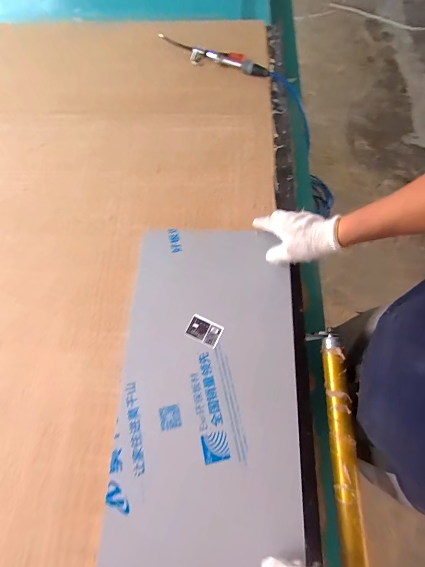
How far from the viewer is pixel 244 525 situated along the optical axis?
16.71 inches

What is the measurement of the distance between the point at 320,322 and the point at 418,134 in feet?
4.787

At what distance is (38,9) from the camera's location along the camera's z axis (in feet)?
2.845

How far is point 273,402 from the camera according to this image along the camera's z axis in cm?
53.2

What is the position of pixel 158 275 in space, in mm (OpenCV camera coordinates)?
(-108, -16, 562)

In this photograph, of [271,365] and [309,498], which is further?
[271,365]

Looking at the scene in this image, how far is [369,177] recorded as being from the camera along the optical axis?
146.5cm

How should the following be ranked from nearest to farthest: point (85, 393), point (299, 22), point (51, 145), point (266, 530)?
point (266, 530)
point (85, 393)
point (51, 145)
point (299, 22)

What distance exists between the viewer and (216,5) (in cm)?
92.7

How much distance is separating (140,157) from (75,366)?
46.3 cm

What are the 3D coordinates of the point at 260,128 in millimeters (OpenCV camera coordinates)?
(114, -368, 661)

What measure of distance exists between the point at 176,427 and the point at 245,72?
2.675 feet

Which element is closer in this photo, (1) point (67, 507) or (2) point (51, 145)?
(1) point (67, 507)

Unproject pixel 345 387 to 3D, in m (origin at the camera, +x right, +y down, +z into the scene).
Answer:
(0.230, 0.180, 0.494)

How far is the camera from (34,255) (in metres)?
0.579

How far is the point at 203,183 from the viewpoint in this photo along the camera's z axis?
62.0 centimetres

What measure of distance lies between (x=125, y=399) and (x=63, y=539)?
22.3 cm

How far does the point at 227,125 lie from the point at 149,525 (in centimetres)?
79.1

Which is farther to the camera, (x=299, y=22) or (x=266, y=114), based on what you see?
(x=299, y=22)

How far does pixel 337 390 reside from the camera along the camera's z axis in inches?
19.41

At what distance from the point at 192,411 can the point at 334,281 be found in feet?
3.640

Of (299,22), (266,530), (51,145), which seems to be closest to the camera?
(266,530)

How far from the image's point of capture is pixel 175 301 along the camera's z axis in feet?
1.855
